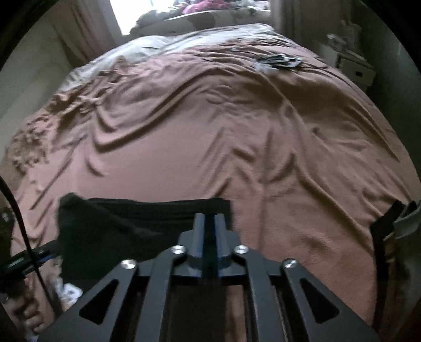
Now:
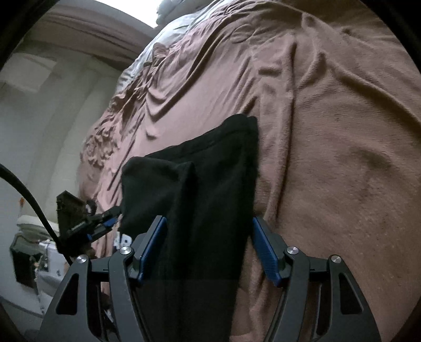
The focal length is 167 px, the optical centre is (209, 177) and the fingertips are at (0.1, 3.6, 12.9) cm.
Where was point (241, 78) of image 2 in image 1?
[214, 149]
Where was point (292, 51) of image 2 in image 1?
[268, 141]
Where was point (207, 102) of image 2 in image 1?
[171, 159]
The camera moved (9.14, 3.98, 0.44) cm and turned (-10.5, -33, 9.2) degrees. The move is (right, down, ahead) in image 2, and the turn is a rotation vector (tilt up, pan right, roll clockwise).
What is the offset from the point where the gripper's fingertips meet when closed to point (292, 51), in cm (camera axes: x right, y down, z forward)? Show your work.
Match in image 1: (268, 141)
Lens distortion: too large to triangulate
Depth by eye ≈ 14.1 cm
Right of the camera ≈ 10.3 cm
Down from the camera ≈ -15.5 cm
From the fingertips = (right, down, depth) − fingertips = (10.3, -15.5, 14.1) − (0.1, 3.6, 12.9) = (10.2, -19.1, 1.2) cm
Between the fingers? no
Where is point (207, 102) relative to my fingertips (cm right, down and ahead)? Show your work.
Match in image 1: (171, 159)
Lens distortion: small
Without the rotation = (171, 159) rotated by (10.5, 33, -9.2) degrees = (265, 124)
Parallax in x = 265 − 207 = 58 px
Pixels from centre = 265 − 209 = 56 px
Depth = (focal length × move right − pixels from centre × move ahead) ÷ parallax = (167 × 9.14 − 56 × 0.44) ÷ 58 = (1526.38 − 24.64) ÷ 58 = 1501.74 ÷ 58 = 25.9 cm
Right of the camera ≈ -0.3 cm
Down from the camera ≈ -12.6 cm
From the fingertips = (right, down, depth) − fingertips = (-0.3, -12.6, 25.9) − (0.1, 3.6, 12.9) = (-0.4, -16.2, 13.0) cm
Between the fingers? no
